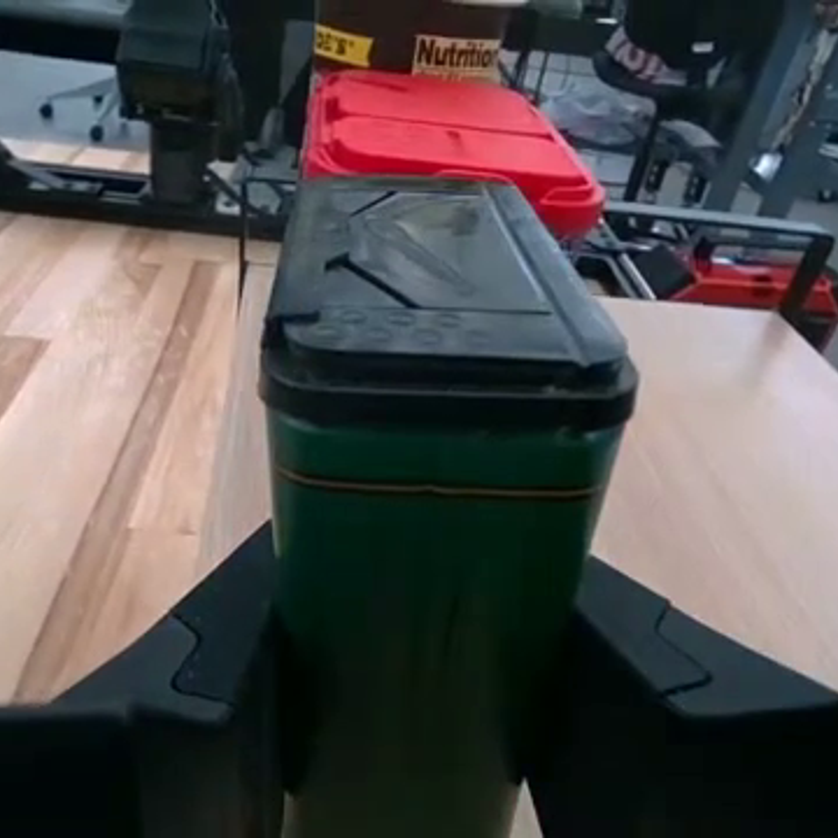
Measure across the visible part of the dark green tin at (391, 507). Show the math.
Actual size ≈ 2.8 cm
Edge pixels: (273, 507), (599, 507)
Size in the image = 599 - 273 = 326 px
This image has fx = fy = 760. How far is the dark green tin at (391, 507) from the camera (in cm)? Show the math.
Distance from the camera = focal length · actual size / size in the image = 760 · 2.8 / 326 = 6.5 cm
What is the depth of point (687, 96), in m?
2.394
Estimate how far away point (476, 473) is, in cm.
6.3
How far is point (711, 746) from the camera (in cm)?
5.3
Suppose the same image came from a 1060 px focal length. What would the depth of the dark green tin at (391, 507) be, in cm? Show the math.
Distance from the camera = focal length · actual size / size in the image = 1060 · 2.8 / 326 = 9.1 cm
